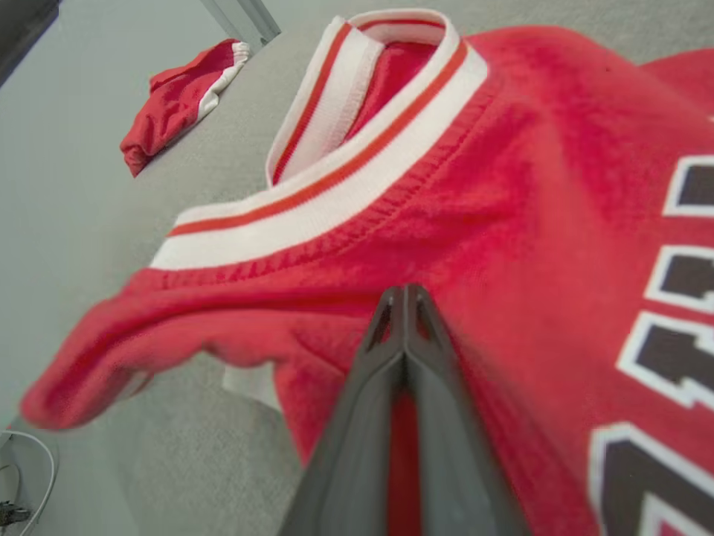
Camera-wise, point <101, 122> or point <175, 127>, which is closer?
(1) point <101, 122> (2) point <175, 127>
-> (2) point <175, 127>
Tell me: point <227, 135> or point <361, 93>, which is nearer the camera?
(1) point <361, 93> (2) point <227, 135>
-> (1) point <361, 93>
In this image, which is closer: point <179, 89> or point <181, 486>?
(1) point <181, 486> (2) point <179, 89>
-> (1) point <181, 486>
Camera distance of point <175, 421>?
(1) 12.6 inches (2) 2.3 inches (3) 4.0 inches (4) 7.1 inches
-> (4) 7.1 inches
